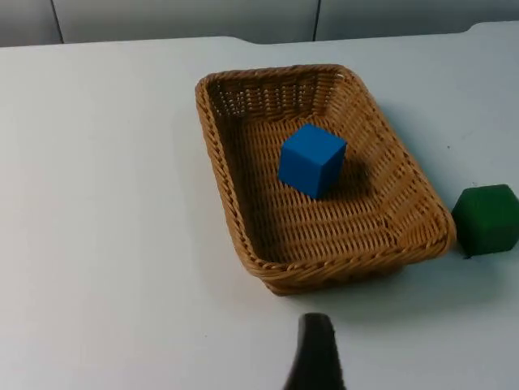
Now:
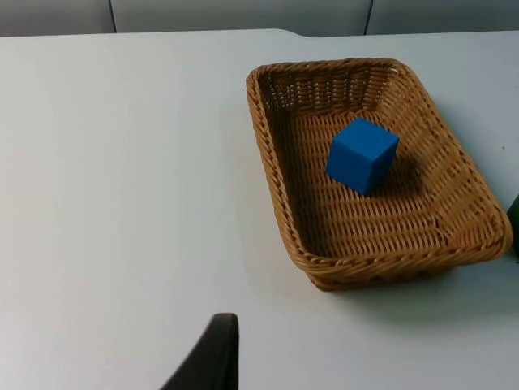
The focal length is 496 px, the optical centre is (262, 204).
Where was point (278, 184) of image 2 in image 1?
[229, 192]
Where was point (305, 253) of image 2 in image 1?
[257, 259]
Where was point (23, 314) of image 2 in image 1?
out of view
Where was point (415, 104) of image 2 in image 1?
[361, 108]
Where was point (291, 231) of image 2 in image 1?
[243, 239]
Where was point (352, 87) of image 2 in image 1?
[301, 93]
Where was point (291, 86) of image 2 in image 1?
[241, 93]
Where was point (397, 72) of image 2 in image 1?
[343, 78]
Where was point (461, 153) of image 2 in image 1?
[405, 155]
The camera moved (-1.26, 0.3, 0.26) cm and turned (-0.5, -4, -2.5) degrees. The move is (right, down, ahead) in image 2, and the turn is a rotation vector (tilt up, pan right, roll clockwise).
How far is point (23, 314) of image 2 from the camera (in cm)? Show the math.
Same point in image 1: out of view, so can't triangulate
Depth ≈ 43.9 cm
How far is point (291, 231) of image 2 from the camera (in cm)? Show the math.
Same point in image 1: (243, 239)
Lens distortion: small
Without the rotation = (243, 239) rotated by (0.5, 4, 2.5) degrees = (276, 235)
Shift in x = 276 − 291 = -15 px
Pixels from centre = 276 − 262 = 14 px
Depth = (focal length × move right − pixels from centre × move ahead) ÷ shift = (496 × (-1.26) − 14 × 0.26) ÷ (-15) = (-624.96 − 3.64) ÷ (-15) = -628.6 ÷ (-15) = 41.9 cm
